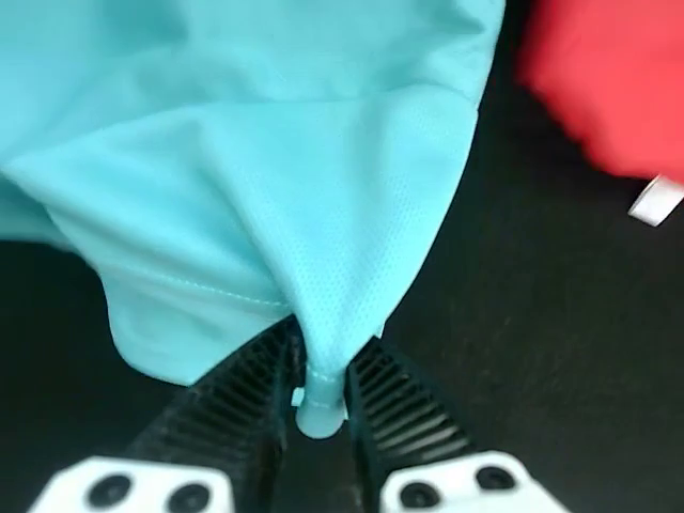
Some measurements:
I'd like the distance from the camera to the spot at [669, 280]. (Unit: cm) Roughly is fine. Spell it out.
Answer: twenty-one centimetres
Relative to the camera, is the spot at [595, 266] nearer than the spot at [640, 102]?
Answer: nope
camera to the spot at [108, 442] distance pls
(Unit: cm) Roughly is fine. Spell it out.
Answer: twenty-three centimetres
Which sits further from the lens, the spot at [183, 444] or the spot at [33, 326]?
Answer: the spot at [33, 326]
Tell me how far into the scene the spot at [663, 358] sits, measured from the camera. (Unit: cm) Roughly is fine. Spell it out.
Answer: twenty-two centimetres
